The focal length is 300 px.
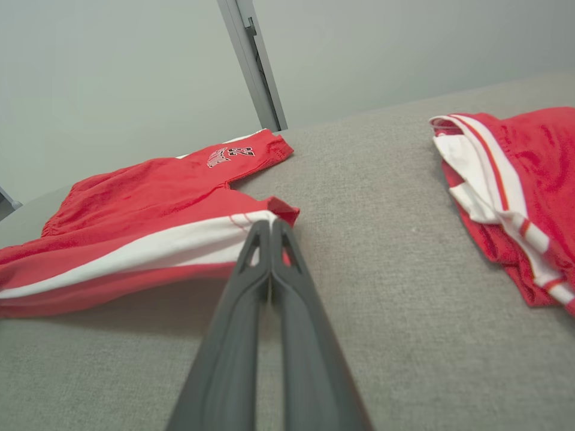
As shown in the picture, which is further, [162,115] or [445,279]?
[162,115]

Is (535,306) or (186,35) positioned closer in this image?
(535,306)

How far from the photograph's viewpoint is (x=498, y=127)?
8.33 inches

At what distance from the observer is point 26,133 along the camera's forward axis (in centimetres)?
80.8

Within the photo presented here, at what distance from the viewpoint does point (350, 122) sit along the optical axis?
386 millimetres

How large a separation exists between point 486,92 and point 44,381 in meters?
0.513

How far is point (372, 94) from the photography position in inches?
25.89

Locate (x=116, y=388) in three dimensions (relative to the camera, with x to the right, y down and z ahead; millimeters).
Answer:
(-106, 107, 174)

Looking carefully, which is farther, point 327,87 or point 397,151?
point 327,87

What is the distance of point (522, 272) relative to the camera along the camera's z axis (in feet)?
0.503

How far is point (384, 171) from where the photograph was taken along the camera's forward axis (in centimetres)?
26.1

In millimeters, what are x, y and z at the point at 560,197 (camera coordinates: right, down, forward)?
(153, -10, 167)

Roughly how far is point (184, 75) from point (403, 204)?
2.104 feet

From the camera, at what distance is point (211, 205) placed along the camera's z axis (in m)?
0.257

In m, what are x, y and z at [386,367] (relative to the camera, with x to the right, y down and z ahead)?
(0.048, 0.075, 0.146)

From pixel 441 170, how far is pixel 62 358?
12.75 inches

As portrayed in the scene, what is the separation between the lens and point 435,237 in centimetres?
19.2

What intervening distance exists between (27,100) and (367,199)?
3.181ft

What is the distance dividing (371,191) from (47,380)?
27.8 cm

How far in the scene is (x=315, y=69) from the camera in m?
0.640

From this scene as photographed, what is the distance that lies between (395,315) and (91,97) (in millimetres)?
872

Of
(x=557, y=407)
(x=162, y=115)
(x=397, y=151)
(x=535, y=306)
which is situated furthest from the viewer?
(x=162, y=115)

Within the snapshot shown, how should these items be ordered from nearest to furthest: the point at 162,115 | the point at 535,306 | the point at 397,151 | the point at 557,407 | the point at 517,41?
1. the point at 557,407
2. the point at 535,306
3. the point at 397,151
4. the point at 517,41
5. the point at 162,115
